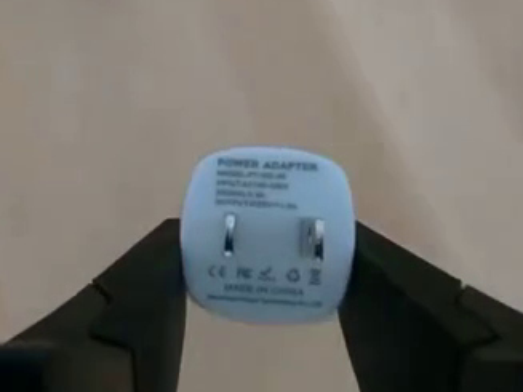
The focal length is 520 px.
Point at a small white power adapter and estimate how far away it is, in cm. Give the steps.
Pixel: (271, 232)
Edges: (268, 146), (268, 322)
Span in pixels = 322 - 146 = 176 px
Real span ≈ 3.0 cm
Distance = focal length · real span / span in pixels = 520 · 3.0 / 176 = 8.9 cm
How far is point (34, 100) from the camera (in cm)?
23.0
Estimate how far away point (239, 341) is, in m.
0.212
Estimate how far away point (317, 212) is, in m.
0.087
